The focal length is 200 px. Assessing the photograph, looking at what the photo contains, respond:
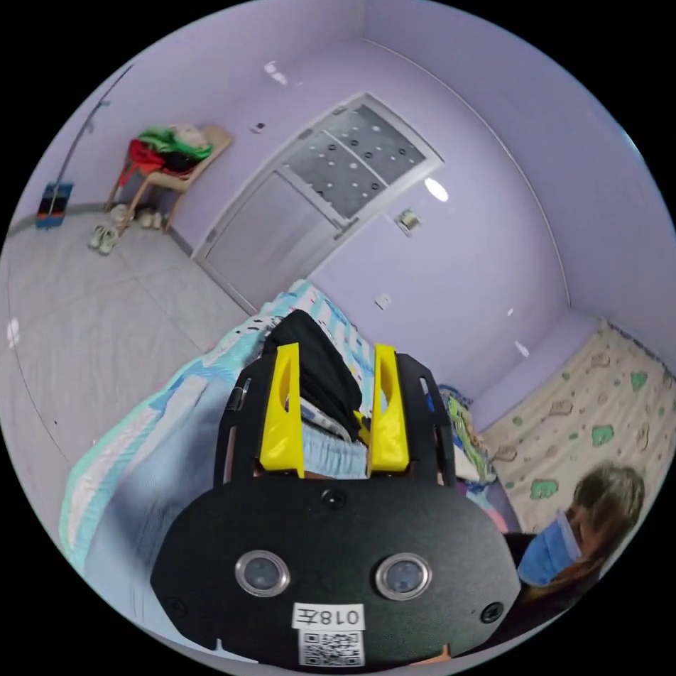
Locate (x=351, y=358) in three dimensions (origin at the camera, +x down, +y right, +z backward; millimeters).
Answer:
(130, 87, -1249)

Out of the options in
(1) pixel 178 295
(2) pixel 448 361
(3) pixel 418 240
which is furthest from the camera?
(2) pixel 448 361

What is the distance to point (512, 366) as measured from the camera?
2065 mm

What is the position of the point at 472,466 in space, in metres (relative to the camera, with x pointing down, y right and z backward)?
(0.959, 1.021, -1.109)

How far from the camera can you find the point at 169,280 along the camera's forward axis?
1.317 m

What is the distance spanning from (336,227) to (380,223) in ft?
1.274

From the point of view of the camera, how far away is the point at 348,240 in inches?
64.80

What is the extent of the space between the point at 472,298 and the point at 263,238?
214.1cm

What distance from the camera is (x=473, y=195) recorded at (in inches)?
54.09

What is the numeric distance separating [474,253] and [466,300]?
0.490 metres

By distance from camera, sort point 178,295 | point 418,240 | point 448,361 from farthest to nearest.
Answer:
point 448,361, point 418,240, point 178,295

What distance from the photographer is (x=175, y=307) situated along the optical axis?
1233 mm

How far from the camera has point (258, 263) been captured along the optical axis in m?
1.758

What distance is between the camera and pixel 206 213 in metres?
1.564

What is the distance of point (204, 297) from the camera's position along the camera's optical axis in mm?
1562

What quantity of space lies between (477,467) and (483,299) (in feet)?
5.377

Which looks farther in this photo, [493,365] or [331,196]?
[493,365]

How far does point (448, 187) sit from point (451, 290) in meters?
1.015

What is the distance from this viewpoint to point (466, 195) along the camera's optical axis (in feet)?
4.546

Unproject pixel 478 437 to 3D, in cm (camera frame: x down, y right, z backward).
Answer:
(105.1, 150.2, -165.3)

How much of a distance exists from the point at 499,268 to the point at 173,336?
2949 millimetres

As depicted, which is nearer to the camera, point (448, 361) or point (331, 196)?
point (331, 196)

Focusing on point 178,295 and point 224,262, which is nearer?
point 178,295
